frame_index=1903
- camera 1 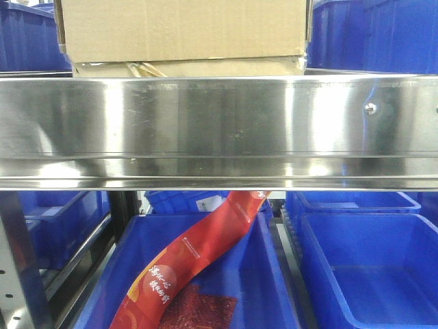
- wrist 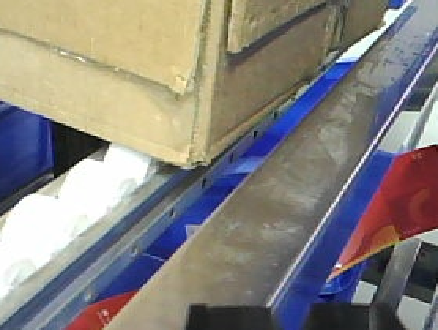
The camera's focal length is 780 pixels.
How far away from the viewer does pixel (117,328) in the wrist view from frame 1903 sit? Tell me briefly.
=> Looks like 23 cm.
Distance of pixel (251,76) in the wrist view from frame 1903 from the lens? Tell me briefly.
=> About 37 cm.
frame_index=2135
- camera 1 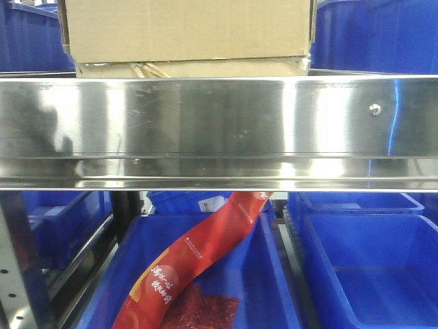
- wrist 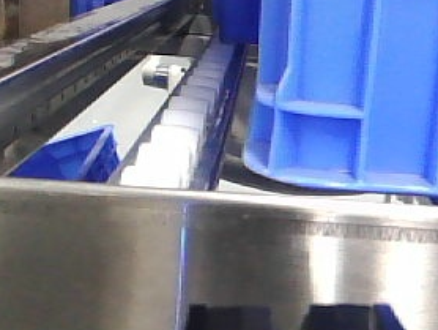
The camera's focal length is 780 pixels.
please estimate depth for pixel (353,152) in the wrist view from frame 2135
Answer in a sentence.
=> The camera is 27 cm from pixel (353,152) in the wrist view from frame 2135.
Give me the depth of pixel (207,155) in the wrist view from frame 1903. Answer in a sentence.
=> I'd say 35 cm.
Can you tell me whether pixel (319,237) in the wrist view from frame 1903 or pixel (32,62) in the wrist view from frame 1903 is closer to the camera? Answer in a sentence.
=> The closer one is pixel (319,237) in the wrist view from frame 1903.
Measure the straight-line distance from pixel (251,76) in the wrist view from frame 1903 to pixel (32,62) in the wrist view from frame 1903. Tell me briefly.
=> About 10 cm apart.
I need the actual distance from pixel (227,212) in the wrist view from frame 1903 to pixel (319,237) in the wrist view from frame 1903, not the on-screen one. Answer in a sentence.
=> I get 4 cm.
